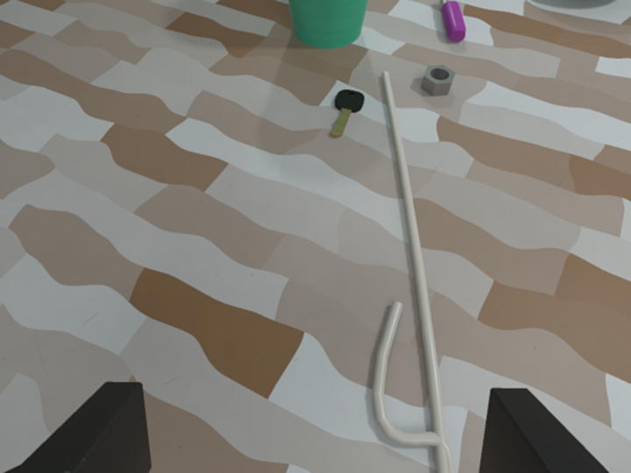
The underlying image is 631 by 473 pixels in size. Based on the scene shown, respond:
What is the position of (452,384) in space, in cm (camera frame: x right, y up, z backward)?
(5.9, -6.3, -16.6)

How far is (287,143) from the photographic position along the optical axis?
0.242 m

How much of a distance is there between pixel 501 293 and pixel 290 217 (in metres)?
0.113

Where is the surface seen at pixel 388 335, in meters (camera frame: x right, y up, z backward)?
(0.033, -0.044, -0.173)

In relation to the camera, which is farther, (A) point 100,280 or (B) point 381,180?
(B) point 381,180

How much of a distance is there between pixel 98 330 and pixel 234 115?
15.3 centimetres

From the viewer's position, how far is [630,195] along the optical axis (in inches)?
8.65

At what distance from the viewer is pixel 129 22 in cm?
31.4

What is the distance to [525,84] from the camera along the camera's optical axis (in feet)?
0.890

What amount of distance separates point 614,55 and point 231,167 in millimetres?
294

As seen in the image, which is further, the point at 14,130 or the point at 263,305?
the point at 14,130

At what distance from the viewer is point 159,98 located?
264 millimetres

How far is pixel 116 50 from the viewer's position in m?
0.294

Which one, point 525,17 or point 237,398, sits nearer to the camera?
point 237,398

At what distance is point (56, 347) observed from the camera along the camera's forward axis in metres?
0.175

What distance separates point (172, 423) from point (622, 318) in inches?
8.16

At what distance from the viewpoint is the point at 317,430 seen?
0.515 feet
